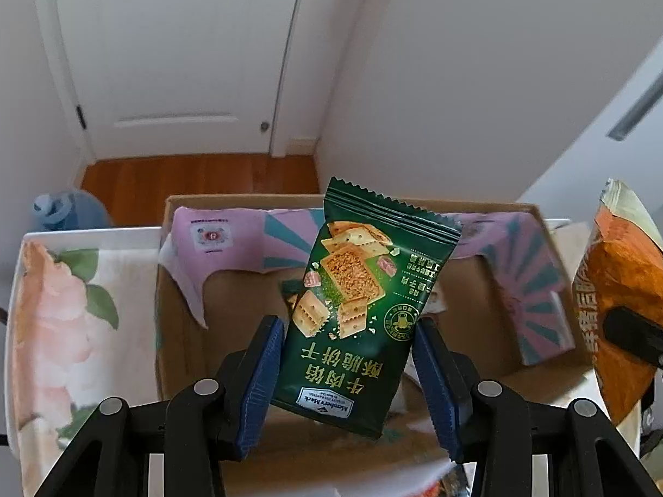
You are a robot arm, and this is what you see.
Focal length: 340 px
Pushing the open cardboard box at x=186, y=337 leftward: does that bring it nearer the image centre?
no
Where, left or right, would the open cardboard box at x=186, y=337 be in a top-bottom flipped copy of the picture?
left
